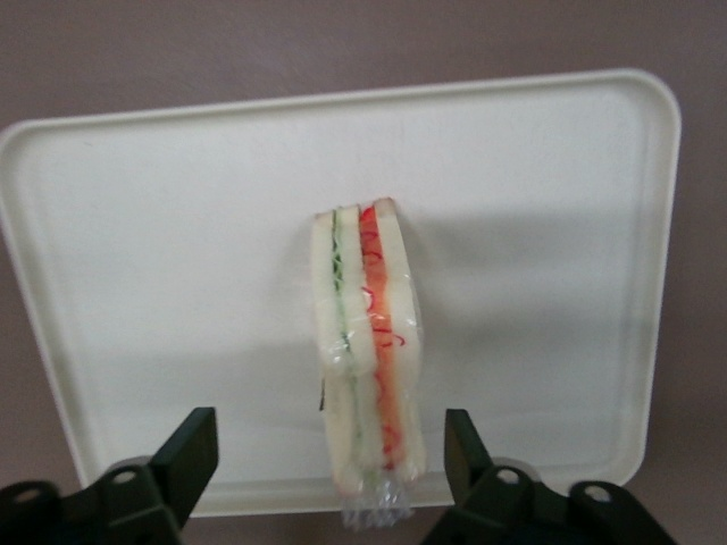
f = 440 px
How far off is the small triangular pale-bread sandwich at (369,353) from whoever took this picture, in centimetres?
18.5 centimetres.
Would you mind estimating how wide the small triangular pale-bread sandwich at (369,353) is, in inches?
1.7 inches.
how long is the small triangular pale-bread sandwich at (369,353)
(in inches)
6.0 inches.
